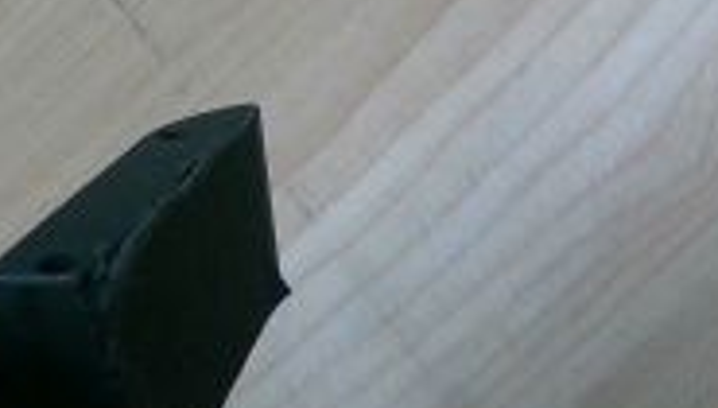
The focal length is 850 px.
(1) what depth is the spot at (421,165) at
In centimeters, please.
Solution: 16.0
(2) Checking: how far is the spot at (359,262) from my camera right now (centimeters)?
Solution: 16.0
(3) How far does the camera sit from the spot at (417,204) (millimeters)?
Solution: 158
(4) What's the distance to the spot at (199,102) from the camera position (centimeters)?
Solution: 19.0
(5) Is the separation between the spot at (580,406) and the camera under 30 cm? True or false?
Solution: true
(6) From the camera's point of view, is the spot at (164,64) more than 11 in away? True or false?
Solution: false
